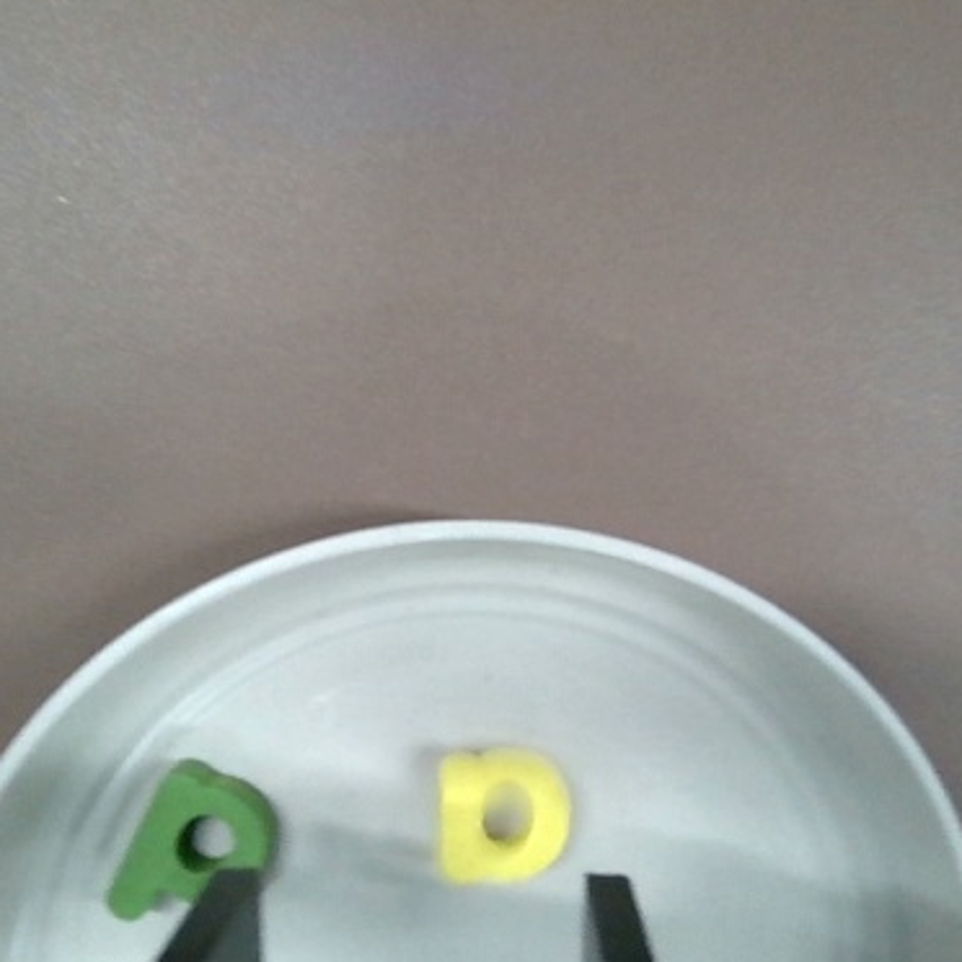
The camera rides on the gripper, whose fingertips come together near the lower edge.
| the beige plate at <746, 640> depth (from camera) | 181 mm |
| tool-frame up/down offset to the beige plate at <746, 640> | 44 mm up |
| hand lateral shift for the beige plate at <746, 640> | 57 mm to the right |
